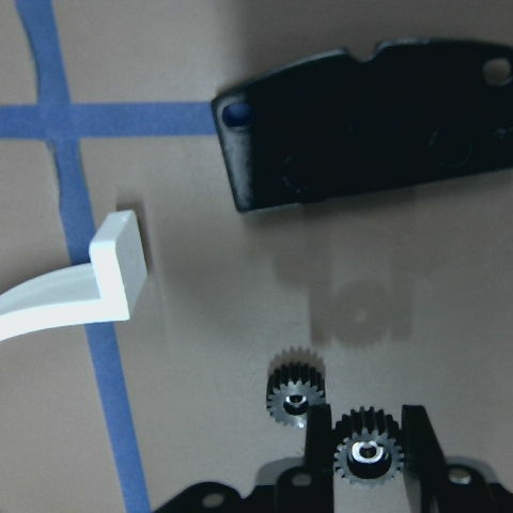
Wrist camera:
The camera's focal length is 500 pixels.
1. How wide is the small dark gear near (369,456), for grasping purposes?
0.7in
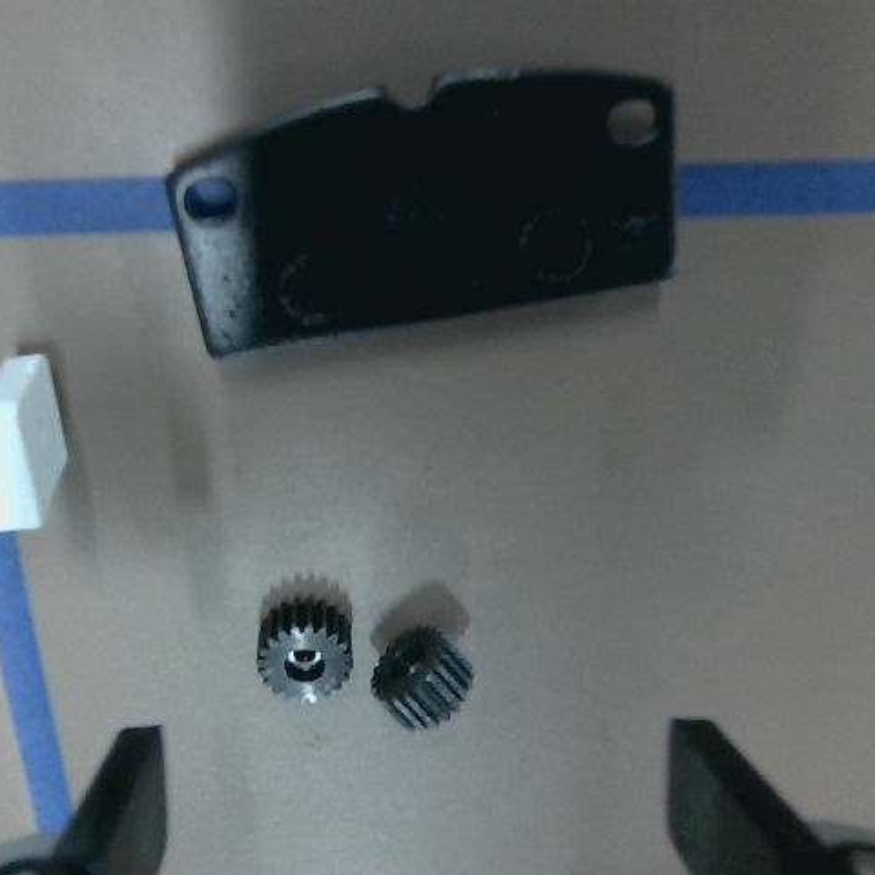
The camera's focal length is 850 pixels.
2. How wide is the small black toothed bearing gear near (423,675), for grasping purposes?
0.8in
